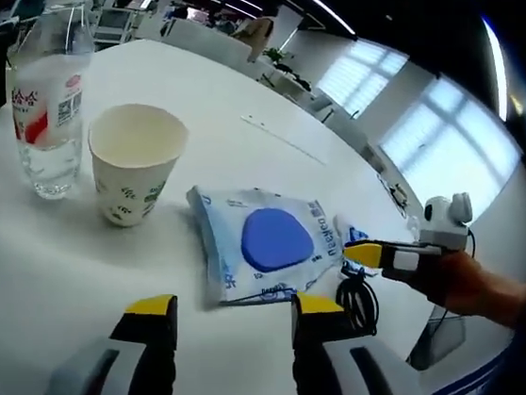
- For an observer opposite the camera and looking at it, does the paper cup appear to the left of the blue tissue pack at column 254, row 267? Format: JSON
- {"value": "no"}
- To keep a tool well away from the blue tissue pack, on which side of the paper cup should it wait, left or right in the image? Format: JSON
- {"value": "left"}
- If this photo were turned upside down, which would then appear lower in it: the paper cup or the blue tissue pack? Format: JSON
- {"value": "the paper cup"}
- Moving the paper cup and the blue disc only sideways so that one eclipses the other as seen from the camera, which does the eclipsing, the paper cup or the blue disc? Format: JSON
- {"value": "the paper cup"}
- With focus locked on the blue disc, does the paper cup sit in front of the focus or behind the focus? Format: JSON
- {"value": "in front of the focus"}
